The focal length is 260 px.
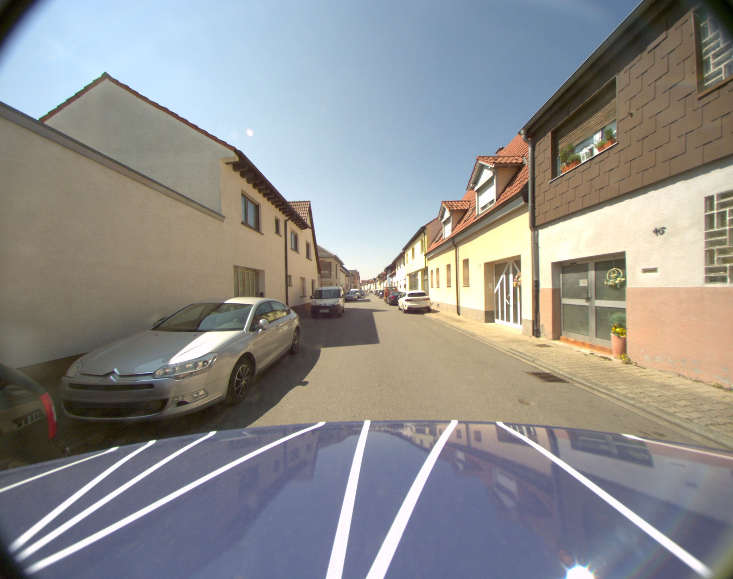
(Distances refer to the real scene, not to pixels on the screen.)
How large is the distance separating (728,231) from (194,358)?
7240 millimetres

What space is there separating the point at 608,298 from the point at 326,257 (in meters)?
30.2

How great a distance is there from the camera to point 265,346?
4588 millimetres

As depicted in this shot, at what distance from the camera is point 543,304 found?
7034mm

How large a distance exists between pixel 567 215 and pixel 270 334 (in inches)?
280

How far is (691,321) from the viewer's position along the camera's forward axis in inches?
150

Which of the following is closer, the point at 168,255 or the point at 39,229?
the point at 39,229

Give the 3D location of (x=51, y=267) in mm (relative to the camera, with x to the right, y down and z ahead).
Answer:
(-4586, -359, 3728)

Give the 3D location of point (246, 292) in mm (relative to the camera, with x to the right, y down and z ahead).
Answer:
(-4807, 9, 10185)

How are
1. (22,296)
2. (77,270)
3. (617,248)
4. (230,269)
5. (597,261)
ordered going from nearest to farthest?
(22,296) < (77,270) < (617,248) < (597,261) < (230,269)

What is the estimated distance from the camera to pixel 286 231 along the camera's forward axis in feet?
47.4

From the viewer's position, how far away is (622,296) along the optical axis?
5090 millimetres

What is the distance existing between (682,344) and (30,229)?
9.53 meters

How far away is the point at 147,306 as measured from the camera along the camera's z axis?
5.33 m

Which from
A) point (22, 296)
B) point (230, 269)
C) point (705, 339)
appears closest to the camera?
point (22, 296)

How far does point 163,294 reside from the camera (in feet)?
18.8

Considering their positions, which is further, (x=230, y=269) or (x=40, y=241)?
(x=230, y=269)

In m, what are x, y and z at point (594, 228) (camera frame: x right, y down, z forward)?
(4.76, -1.33, 5.42)

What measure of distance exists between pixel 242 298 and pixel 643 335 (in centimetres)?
1094

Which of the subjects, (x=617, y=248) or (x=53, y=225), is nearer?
(x=53, y=225)

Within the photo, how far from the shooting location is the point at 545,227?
6702 mm

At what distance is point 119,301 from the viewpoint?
15.5 ft

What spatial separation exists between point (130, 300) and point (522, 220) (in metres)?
9.89
